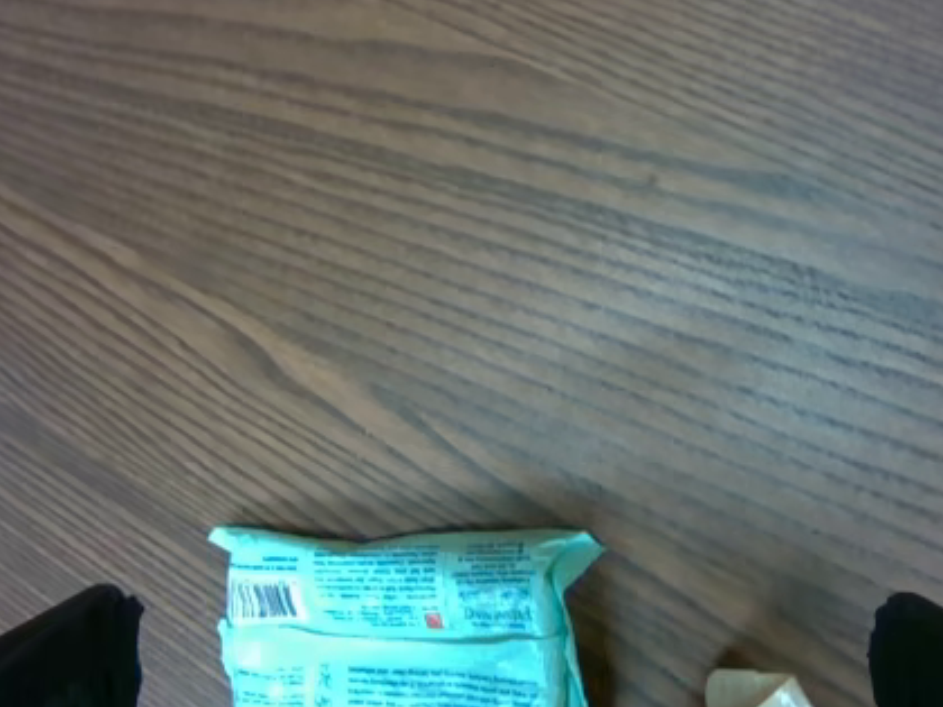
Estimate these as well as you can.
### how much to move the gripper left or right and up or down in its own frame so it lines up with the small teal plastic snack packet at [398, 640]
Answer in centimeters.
The gripper should go 4cm to the left and 9cm down.

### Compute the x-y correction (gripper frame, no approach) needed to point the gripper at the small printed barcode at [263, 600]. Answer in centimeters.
To line the gripper up with the small printed barcode at [263, 600] in its own frame, it should move 8cm to the left and 9cm down.

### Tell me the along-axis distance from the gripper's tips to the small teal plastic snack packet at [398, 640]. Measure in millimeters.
I'd say 87mm.

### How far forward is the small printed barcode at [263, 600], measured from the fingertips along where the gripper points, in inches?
4in ahead.

